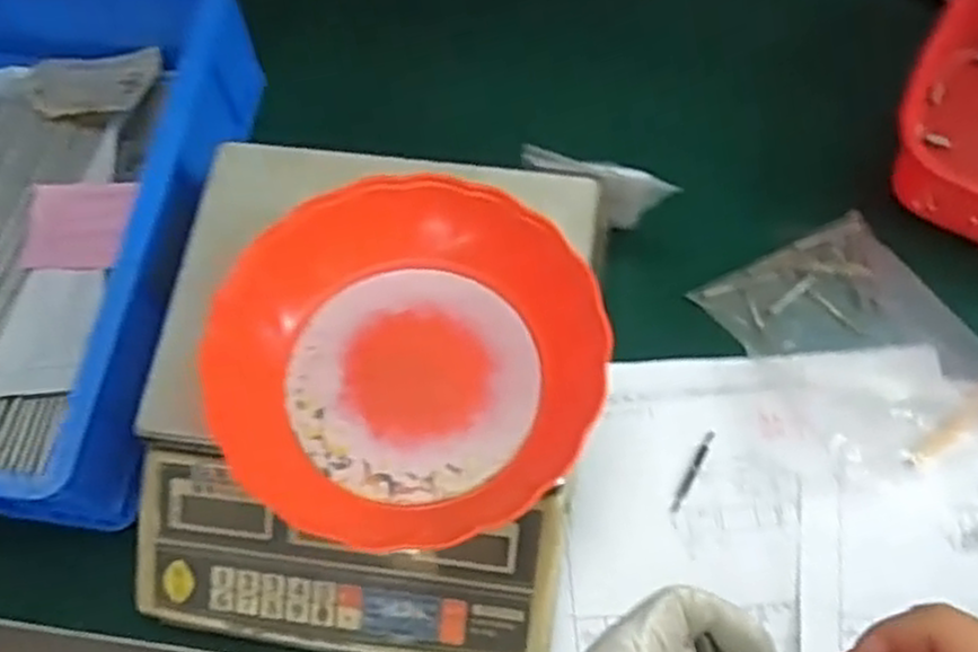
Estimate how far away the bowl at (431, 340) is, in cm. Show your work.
Edge pixels: (199, 356), (611, 356)
Real span ≈ 23.0 cm
Span in the image = 611 - 199 = 412 px
Focal length ≈ 860 px
Distance = focal length * real span / span in the image = 860 * 23.0 / 412 = 48.0 cm
